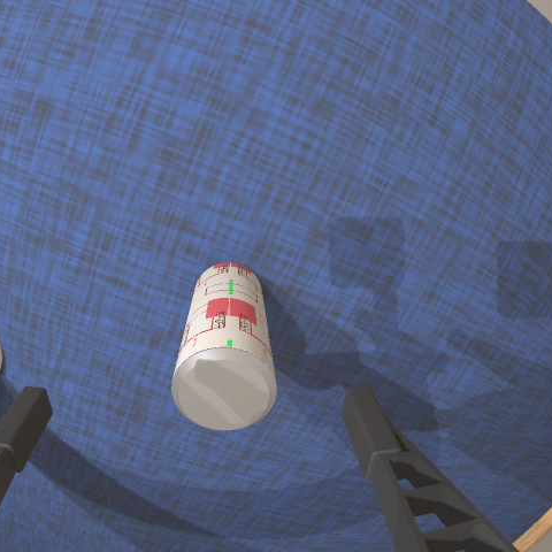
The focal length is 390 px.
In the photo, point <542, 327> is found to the right of the gripper.
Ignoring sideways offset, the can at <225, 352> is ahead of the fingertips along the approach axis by seven centimetres.
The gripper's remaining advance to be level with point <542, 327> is nineteen centimetres.
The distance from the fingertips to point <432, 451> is forty centimetres.
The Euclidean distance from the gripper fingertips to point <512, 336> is thirty-seven centimetres.
